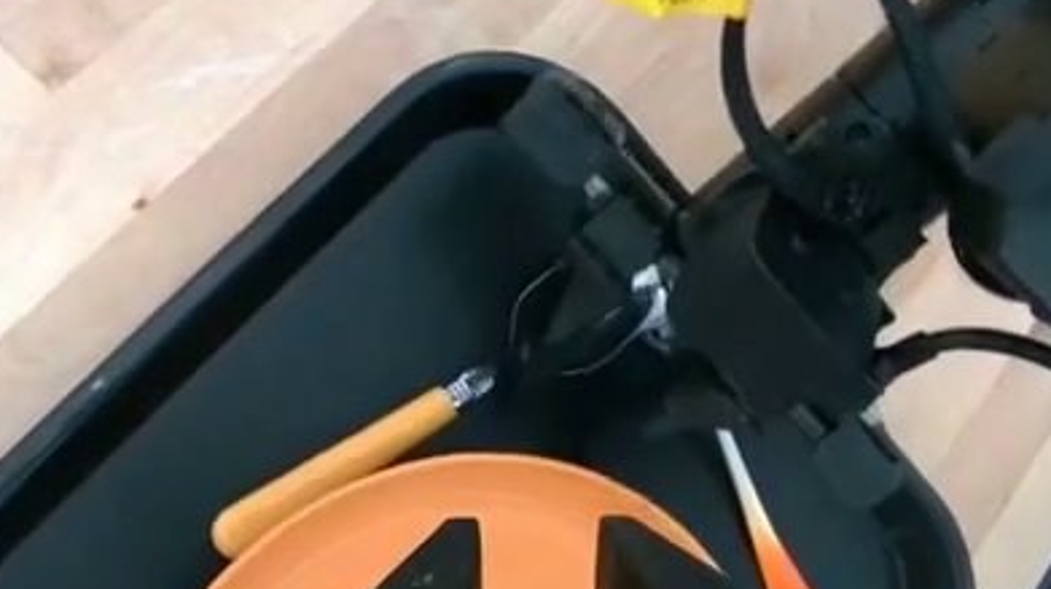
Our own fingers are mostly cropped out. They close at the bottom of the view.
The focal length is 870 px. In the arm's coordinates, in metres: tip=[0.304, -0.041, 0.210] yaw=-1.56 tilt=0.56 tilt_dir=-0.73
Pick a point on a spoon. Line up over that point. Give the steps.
Spoon: at (334, 469)
Where the gripper would land: (263, 497)
Offset right in the image ≈ 0.024 m
Offset up in the image ≈ 0.010 m
Image right, in the arm's axes = (cos(yaw), sin(yaw)) = (cos(-1.56), sin(-1.56)) = (0.011, -1.000)
Image up, in the arm's axes = (-sin(yaw), cos(yaw)) = (1.000, 0.011)
Move = offset right * image right + offset up * image up = 0.024 * (0.011, -1.000) + 0.010 * (1.000, 0.011) = (0.010, -0.024) m
Target = tip + move = (0.304, -0.041) + (0.010, -0.024) = (0.314, -0.065) m
Length of the move = sqrt(0.010^2 + (-0.024)^2) = 0.026 m
Lined up before the move (within 0.02 m)? 0.026 >= 0.02, so no
